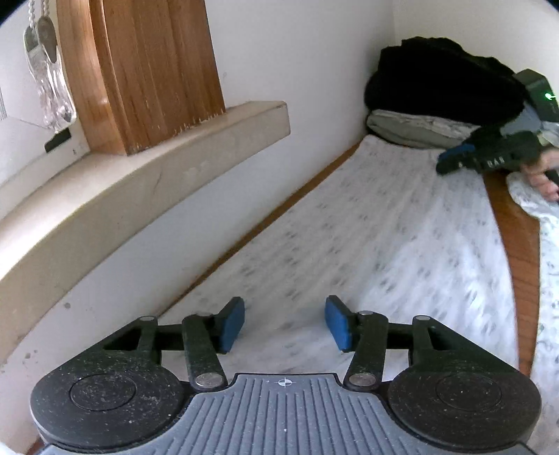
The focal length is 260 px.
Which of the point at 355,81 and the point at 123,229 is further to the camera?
the point at 355,81

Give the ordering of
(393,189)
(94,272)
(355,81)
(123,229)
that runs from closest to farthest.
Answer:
(123,229) < (94,272) < (393,189) < (355,81)

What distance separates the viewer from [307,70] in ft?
0.816

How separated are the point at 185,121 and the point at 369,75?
1.231 ft

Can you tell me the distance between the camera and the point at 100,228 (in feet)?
0.308

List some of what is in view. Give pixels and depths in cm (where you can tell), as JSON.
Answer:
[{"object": "black garment", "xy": [444, 80], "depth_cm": 29.6}, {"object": "white wall", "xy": [297, 52], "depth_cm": 22.6}, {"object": "stone windowsill", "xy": [147, 167], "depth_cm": 10.7}, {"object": "white patterned garment", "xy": [366, 224], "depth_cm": 22.1}, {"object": "wooden counter", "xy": [517, 245]}]

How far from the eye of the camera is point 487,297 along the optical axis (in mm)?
140

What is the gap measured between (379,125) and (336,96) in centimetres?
11.2

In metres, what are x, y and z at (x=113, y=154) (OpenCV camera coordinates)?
(-0.111, -0.052, 0.136)

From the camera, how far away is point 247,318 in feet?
0.523

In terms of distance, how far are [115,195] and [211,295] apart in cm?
10.2

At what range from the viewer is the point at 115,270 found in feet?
0.461

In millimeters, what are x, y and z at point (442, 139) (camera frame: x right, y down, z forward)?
(246, -150, 338)

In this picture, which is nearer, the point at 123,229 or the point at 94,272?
the point at 123,229

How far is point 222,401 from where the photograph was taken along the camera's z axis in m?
0.052

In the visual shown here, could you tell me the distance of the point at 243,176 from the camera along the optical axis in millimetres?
222

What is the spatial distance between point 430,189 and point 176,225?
0.840 feet

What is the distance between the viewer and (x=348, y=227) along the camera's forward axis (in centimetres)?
22.1
